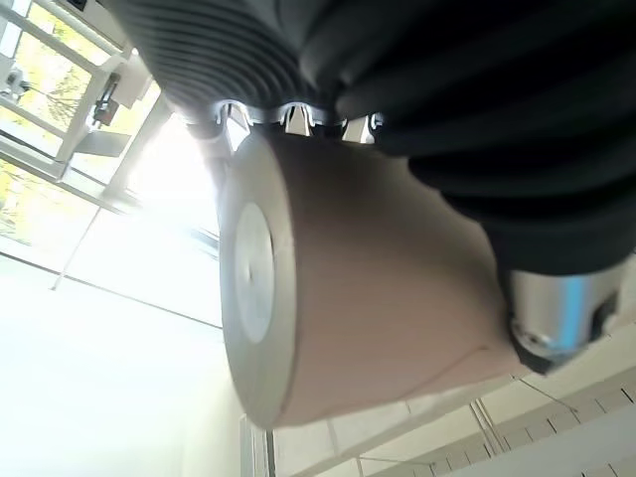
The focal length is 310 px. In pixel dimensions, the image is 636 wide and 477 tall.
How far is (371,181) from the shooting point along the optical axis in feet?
0.275

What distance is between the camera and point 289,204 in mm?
71

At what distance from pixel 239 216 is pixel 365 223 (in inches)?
1.90

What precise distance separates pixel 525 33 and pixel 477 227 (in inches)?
2.25

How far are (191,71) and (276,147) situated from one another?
0.103 ft

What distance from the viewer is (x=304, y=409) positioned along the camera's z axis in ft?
0.242

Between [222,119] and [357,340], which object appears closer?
[357,340]

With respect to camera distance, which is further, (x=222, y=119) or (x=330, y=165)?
(x=222, y=119)

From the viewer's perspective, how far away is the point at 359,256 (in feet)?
0.233

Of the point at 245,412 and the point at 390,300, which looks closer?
the point at 390,300

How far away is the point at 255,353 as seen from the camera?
0.088 meters

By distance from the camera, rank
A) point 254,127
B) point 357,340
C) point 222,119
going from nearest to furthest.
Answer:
point 357,340 < point 254,127 < point 222,119

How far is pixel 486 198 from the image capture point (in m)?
0.060

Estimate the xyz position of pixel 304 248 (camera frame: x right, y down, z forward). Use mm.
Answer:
(-5, -2, 68)

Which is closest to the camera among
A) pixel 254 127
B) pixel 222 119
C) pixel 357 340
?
pixel 357 340

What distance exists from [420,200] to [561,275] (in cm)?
3.7

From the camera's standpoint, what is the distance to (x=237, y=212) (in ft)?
0.349

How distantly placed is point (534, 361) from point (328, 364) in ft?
0.202

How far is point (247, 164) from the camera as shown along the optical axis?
96 millimetres

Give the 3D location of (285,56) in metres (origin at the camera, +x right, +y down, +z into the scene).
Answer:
(-0.010, -0.049, 0.077)

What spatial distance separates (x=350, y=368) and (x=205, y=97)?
0.290ft

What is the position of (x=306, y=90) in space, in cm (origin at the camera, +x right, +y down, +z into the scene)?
(-0.5, -4.9, 9.1)

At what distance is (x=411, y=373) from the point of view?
0.079 metres
